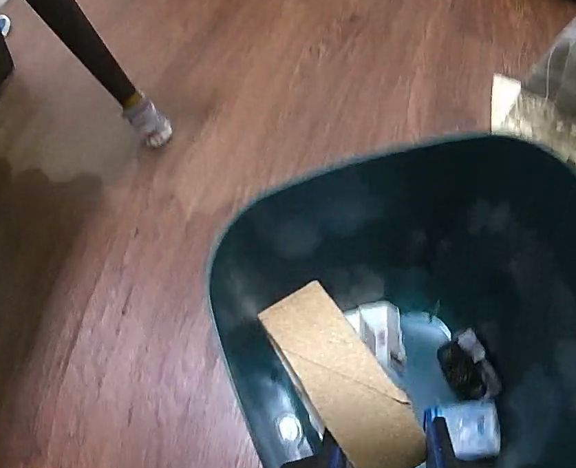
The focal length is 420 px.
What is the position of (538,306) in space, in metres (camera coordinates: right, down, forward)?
(0.195, 0.052, 0.285)

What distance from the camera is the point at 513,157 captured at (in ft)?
0.764

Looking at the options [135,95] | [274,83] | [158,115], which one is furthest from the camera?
[274,83]

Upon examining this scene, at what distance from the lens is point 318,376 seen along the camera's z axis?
0.112m

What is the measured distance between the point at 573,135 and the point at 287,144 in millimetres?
406

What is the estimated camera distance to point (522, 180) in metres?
0.243

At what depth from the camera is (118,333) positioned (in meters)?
0.488

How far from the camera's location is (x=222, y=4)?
82.5cm

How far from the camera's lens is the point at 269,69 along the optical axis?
0.691 metres

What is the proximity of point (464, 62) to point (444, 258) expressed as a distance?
49.1 centimetres

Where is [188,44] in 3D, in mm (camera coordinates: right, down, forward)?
(-209, -373, 757)

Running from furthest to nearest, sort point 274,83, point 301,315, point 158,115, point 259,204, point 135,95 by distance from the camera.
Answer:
point 274,83
point 158,115
point 135,95
point 259,204
point 301,315

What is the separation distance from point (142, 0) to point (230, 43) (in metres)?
0.380

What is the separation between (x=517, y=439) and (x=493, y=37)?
75.2cm

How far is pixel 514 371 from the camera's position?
0.341 metres

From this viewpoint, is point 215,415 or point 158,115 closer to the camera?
point 215,415

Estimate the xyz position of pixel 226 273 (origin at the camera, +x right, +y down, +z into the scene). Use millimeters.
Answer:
(-31, 19, 211)

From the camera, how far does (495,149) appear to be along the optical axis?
0.761ft

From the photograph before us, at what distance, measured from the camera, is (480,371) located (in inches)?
14.57

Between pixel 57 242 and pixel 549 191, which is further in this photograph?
pixel 57 242

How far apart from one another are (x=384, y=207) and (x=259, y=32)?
625mm

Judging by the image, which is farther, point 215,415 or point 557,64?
point 215,415

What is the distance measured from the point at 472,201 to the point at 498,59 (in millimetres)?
572
